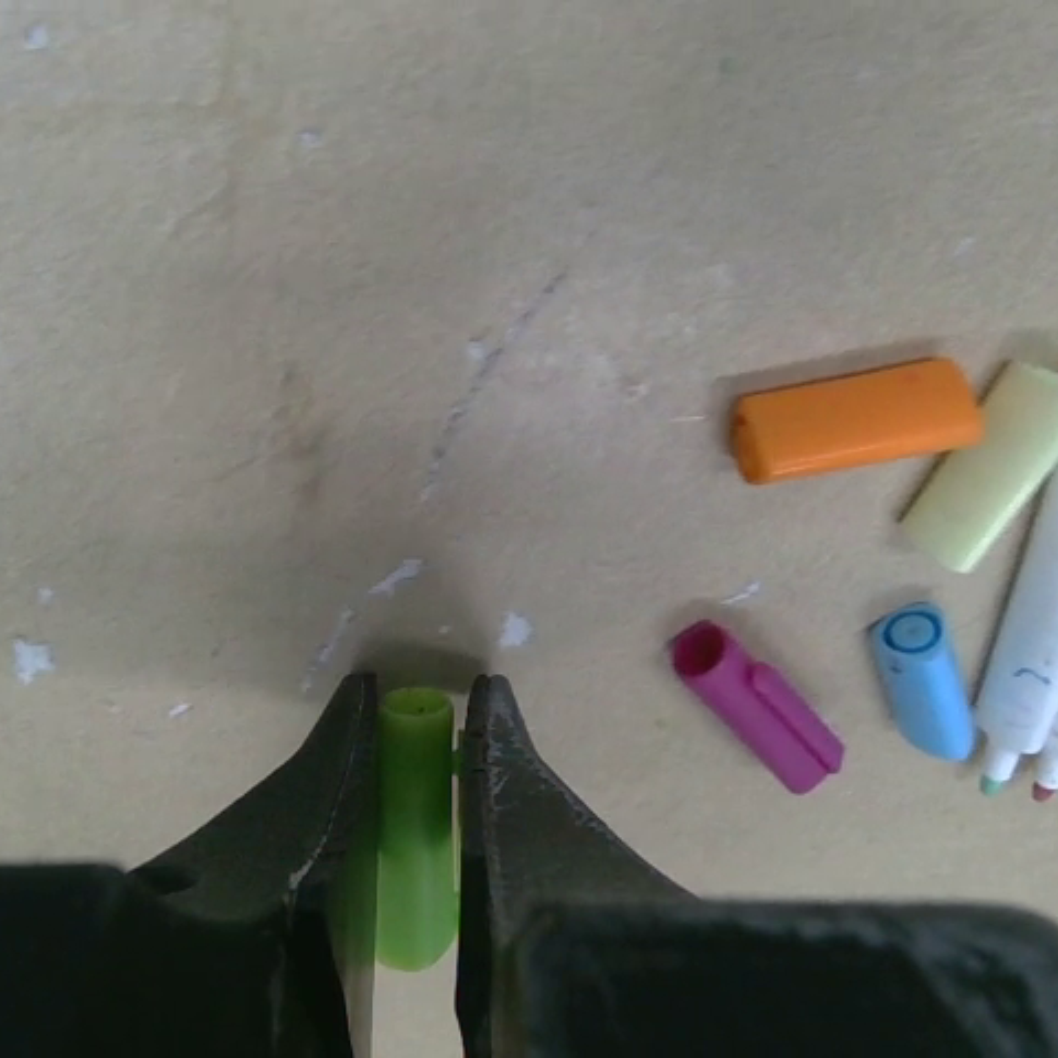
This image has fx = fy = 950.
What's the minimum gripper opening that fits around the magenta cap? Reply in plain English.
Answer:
I'd put it at 1.2 centimetres.
